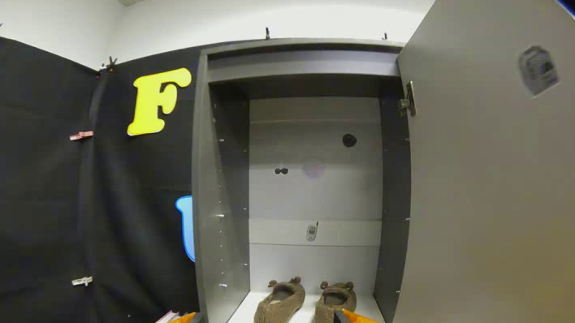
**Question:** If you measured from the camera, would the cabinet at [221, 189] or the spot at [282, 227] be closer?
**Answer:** The cabinet at [221, 189].

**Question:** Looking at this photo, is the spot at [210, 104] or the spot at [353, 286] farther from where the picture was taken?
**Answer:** The spot at [353, 286].

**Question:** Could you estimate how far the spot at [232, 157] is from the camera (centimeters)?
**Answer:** Roughly 58.1 centimeters.

